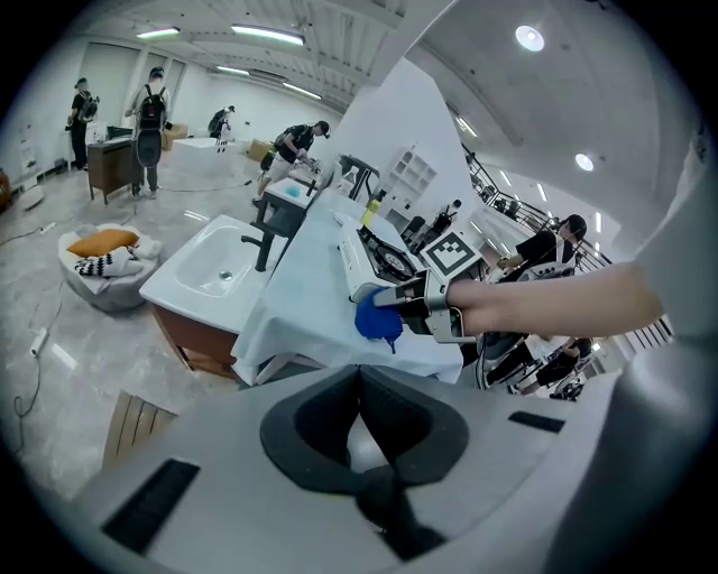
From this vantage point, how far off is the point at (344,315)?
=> 34.1 centimeters.
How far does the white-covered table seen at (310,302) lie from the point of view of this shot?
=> 31.5 centimeters.
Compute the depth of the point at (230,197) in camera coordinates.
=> 229.9 centimeters.
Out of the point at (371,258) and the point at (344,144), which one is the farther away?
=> The point at (344,144).
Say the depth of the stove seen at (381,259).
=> 42.3 centimeters.
